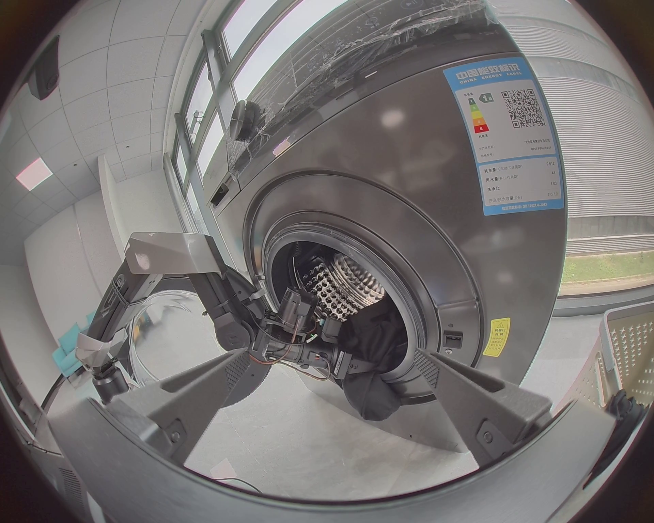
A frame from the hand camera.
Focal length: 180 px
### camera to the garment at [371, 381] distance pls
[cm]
26.8 cm.

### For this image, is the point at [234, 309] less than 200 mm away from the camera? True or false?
False.

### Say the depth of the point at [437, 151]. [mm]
102 mm.

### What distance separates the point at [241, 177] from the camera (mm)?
254 mm.

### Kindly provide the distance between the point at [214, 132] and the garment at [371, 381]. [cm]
234.8 cm.

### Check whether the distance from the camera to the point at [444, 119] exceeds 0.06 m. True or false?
True.

